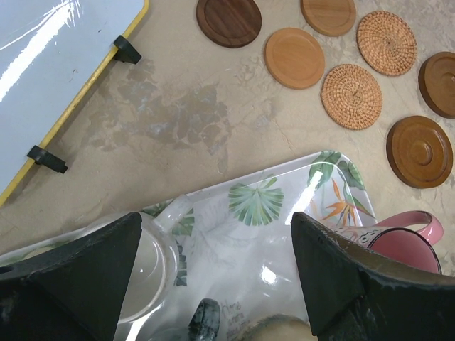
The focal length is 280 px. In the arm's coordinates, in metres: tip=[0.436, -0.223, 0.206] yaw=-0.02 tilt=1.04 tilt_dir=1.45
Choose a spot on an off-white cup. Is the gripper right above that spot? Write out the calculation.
Off-white cup: pixel (142, 270)
Going straight down, the gripper lands at: (194, 225)
Gap right in the picture ≈ -0.045 m
Gap up in the picture ≈ -0.038 m
Picture right, in the arm's axes = (cos(yaw), sin(yaw)) = (cos(-0.02), sin(-0.02)) = (1.000, -0.020)
Picture up, in the arm's axes = (-sin(yaw), cos(yaw)) = (0.020, 1.000)
Move = gap right × picture right + gap up × picture up = -0.045 × (1.000, -0.020) + (-0.038) × (0.020, 1.000) = (-0.046, -0.037) m
Goal = tip + move = (0.436, -0.223) + (-0.046, -0.037) = (0.390, -0.260) m
Distance to move = √((-0.046)² + (-0.037)²) = 0.059 m
Lined up (within 0.02 m)? 0.059 ≥ 0.02, so no
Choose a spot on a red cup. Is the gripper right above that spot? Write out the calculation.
Red cup: pixel (405, 241)
Going straight down, the gripper lands at: (194, 225)
Gap right in the picture ≈ 0.189 m
Gap up in the picture ≈ -0.016 m
Picture right, in the arm's axes = (cos(yaw), sin(yaw)) = (cos(-0.02), sin(-0.02)) = (1.000, -0.020)
Picture up, in the arm's axes = (-sin(yaw), cos(yaw)) = (0.020, 1.000)
Move = gap right × picture right + gap up × picture up = 0.189 × (1.000, -0.020) + (-0.016) × (0.020, 1.000) = (0.189, -0.020) m
Goal = tip + move = (0.436, -0.223) + (0.189, -0.020) = (0.625, -0.243) m
Distance to move = √(0.189² + (-0.020)²) = 0.190 m
Lined up (within 0.02 m)? 0.190 ≥ 0.02, so no
